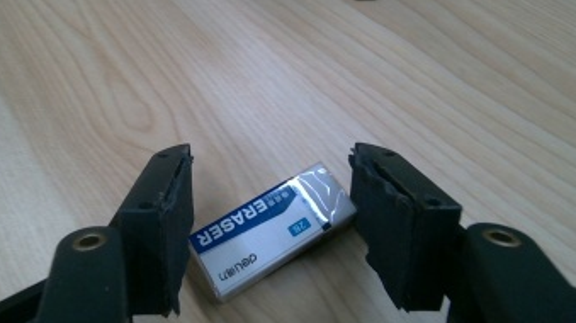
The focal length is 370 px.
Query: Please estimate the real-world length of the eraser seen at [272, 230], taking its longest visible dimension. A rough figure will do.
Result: 38mm
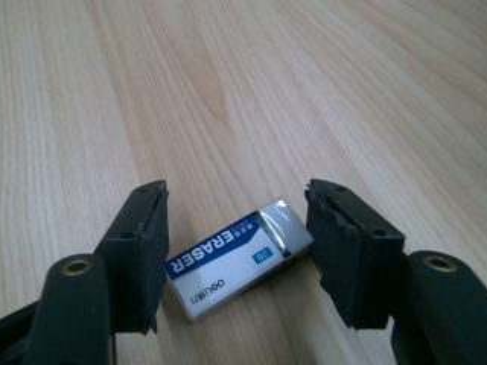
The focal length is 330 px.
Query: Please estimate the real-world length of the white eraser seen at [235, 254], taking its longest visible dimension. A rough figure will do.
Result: 40mm
